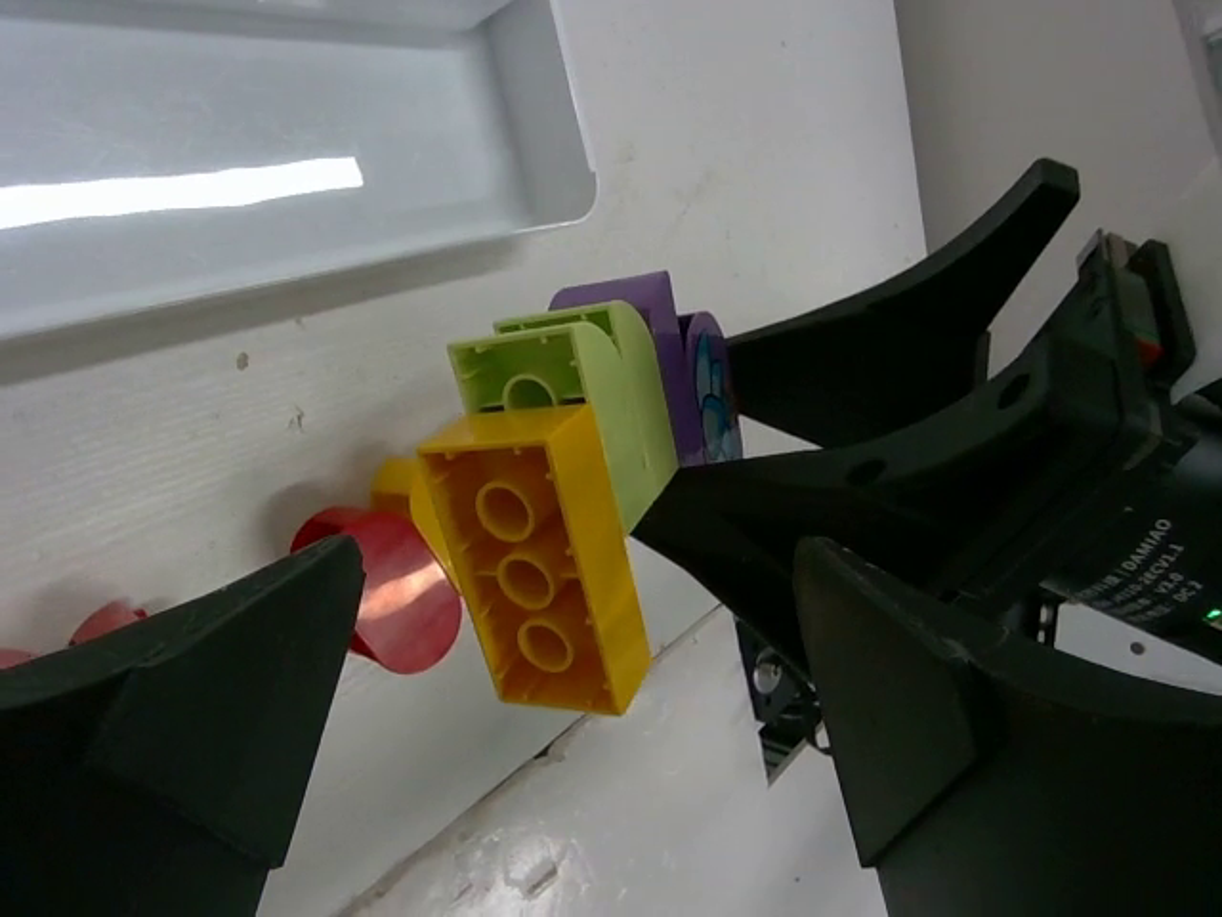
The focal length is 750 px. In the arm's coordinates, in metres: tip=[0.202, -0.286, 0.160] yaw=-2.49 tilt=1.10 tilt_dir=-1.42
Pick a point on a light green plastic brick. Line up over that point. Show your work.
Light green plastic brick: at (617, 319)
Where the gripper would land: (585, 550)
Error right in the picture ≈ 0.016 m
Error up in the picture ≈ 0.049 m
Picture right, in the arm's axes = (cos(yaw), sin(yaw)) = (cos(-2.49), sin(-2.49)) = (-0.795, -0.606)
Picture up, in the arm's axes = (-sin(yaw), cos(yaw)) = (0.606, -0.795)
Move = error right · picture right + error up · picture up = 0.016 · (-0.795, -0.606) + 0.049 · (0.606, -0.795) = (0.017, -0.049) m
New position = tip + move = (0.202, -0.286) + (0.017, -0.049) = (0.219, -0.335) m
Length of the move = √(0.017² + (-0.049)²) = 0.052 m
Lined up to begin with (within 0.02 m)? 0.052 ≥ 0.02, so no
